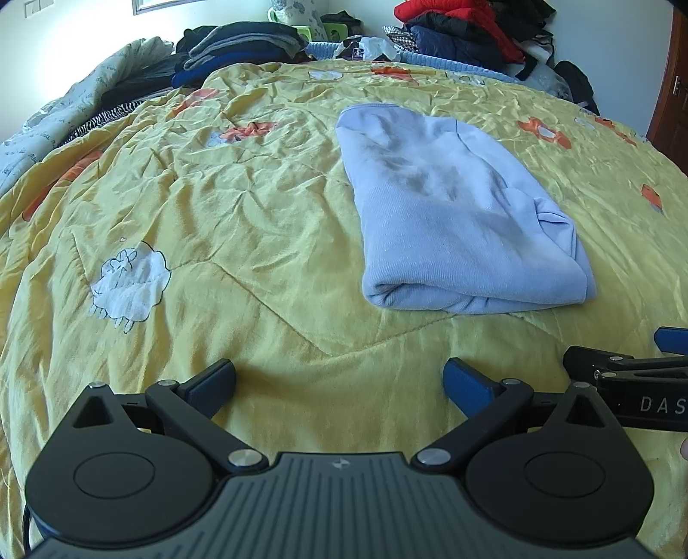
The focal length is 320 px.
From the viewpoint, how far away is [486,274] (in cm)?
13.9

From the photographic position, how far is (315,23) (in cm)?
157.8

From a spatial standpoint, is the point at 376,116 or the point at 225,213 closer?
the point at 225,213

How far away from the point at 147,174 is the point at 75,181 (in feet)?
0.471

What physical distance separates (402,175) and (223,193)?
135 millimetres

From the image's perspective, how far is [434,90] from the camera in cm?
46.1

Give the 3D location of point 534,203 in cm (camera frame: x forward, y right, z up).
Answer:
(18.3, 13.0, 5.6)

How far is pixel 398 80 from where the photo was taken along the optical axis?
1.553 ft

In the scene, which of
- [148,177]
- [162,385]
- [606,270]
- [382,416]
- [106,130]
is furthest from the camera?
[106,130]

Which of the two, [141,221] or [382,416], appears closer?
[382,416]

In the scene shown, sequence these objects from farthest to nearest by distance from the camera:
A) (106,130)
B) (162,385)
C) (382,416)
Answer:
(106,130)
(382,416)
(162,385)

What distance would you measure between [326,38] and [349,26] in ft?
1.106

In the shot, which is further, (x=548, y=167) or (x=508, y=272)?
(x=548, y=167)

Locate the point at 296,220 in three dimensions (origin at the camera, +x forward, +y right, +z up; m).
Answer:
(0.208, -0.029, 0.043)

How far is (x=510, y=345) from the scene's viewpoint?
0.150 metres

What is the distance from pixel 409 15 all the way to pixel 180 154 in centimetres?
170.7

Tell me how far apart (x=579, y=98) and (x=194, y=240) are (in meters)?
2.028

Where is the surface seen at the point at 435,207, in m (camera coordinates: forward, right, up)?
(0.159, 0.050, 0.041)

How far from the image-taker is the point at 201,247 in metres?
0.190

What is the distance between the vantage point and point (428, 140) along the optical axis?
0.275m

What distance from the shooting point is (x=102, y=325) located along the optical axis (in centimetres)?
14.9

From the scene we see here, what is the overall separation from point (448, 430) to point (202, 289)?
0.145m

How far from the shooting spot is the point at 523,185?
0.662 ft
